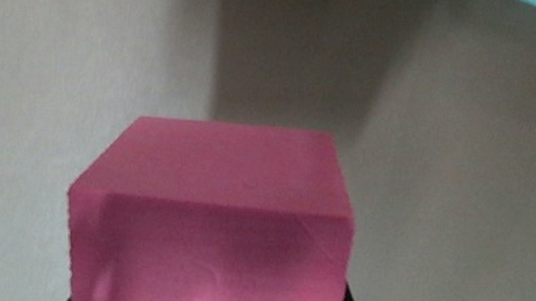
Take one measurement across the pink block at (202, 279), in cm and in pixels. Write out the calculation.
Real size ~ 5.8 cm
Edges: (73, 268), (342, 292)
Apparent size = sqrt((342 - 73)**2 + (292 - 268)**2) = 270 px
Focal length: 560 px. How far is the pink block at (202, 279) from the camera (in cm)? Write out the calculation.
Depth = focal length * real size / apparent size = 560 * 5.8 / 270 = 12.0 cm
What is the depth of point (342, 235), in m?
0.114
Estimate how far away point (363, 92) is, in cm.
23.0
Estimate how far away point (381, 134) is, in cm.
23.5
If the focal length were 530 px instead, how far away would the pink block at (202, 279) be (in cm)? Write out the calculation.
Depth = focal length * real size / apparent size = 530 * 5.8 / 270 = 11.4 cm
